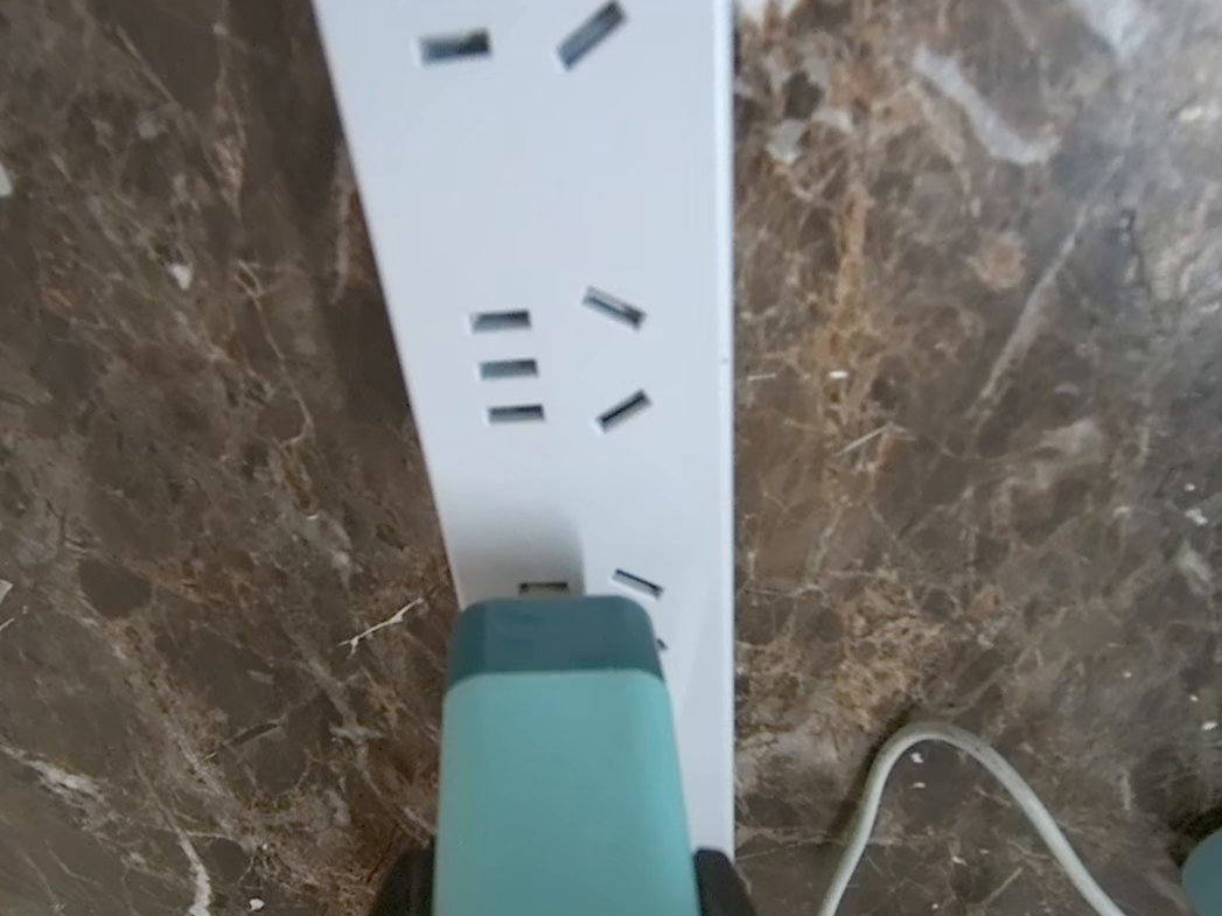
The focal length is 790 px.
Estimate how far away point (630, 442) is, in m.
0.105
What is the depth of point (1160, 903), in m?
0.197
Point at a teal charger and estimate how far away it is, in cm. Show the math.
Location: (565, 908)
Endpoints: (434, 874), (692, 865)
Apparent size = sqrt((692 - 434)^2 + (874 - 865)^2) = 258 px
True size ≈ 2.5 cm
Distance from the camera = focal length * true size / apparent size = 790 * 2.5 / 258 = 7.7 cm
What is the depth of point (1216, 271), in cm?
11.6
